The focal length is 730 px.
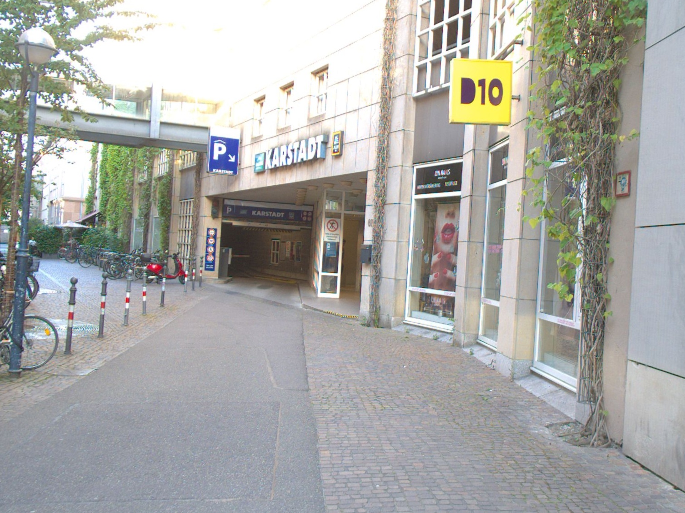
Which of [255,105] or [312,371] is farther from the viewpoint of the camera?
[255,105]

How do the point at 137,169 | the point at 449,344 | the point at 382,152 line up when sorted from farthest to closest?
the point at 137,169 > the point at 382,152 > the point at 449,344

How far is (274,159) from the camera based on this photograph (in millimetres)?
21500

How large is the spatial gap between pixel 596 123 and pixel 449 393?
331cm

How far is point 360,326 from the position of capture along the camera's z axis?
15.2 m

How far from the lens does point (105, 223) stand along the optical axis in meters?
52.8

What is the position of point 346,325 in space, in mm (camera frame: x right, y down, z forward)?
(87, 1370, 15284)

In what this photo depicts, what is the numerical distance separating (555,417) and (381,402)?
68.7 inches

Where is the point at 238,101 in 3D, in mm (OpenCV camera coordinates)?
(-3572, -5103, 25532)

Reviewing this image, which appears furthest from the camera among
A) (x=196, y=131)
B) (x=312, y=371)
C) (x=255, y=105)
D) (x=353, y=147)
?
(x=196, y=131)

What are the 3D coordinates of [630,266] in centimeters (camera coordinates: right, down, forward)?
(242, 8, 607)

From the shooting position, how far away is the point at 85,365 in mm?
10037

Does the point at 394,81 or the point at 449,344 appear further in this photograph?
the point at 394,81

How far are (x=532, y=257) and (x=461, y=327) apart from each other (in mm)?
3288

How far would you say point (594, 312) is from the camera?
651 centimetres

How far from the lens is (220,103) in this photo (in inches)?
1094

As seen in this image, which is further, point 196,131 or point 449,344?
point 196,131

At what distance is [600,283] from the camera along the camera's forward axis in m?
6.49

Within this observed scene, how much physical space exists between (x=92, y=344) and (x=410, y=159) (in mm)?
7115

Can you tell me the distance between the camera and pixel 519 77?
32.1 ft

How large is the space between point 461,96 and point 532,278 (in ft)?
8.07

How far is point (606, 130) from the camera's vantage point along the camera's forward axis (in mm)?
6634

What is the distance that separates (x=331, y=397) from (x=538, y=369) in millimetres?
2900
